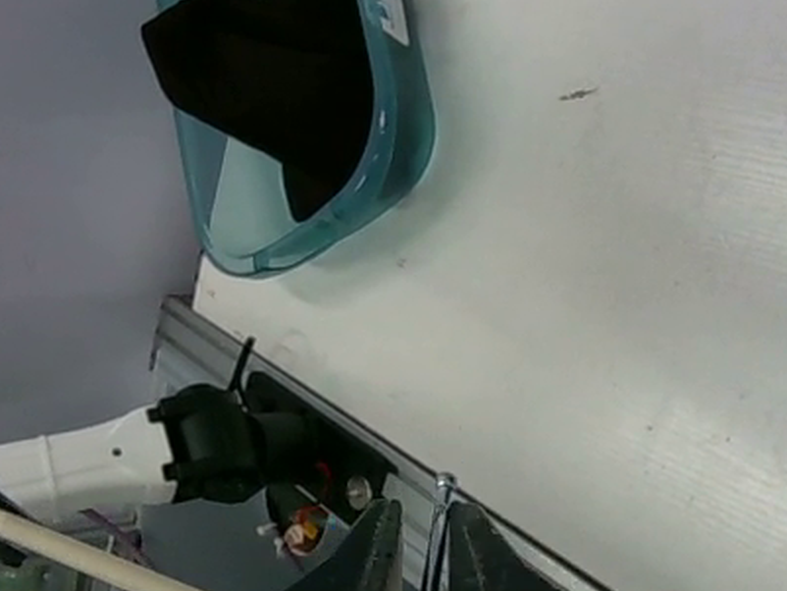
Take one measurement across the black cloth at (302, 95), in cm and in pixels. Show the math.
Real size ≈ 12.9 cm
Edge pixels: (194, 117), (371, 82)
Apparent size = √((371 − 194)² + (117 − 82)²) = 180 px
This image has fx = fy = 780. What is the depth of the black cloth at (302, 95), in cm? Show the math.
Depth = focal length × real size / apparent size = 780 × 12.9 / 180 = 55.9 cm
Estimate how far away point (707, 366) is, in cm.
45.1
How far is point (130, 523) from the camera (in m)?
0.923
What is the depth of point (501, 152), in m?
0.548
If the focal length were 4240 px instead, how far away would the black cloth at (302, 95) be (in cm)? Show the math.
Depth = focal length × real size / apparent size = 4240 × 12.9 / 180 = 303.9 cm
